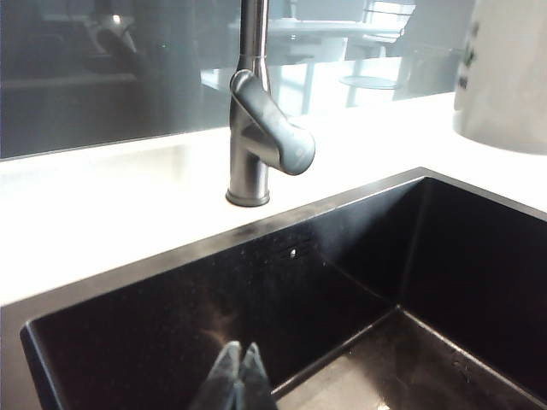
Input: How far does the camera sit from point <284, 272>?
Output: 37.7 cm.
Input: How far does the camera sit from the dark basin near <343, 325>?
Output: 48.6 cm.
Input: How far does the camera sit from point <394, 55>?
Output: 59.6 cm.
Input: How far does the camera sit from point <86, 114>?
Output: 35.8 cm.
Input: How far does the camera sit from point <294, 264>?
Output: 38.3 cm.
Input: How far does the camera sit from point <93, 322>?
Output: 26.3 cm.
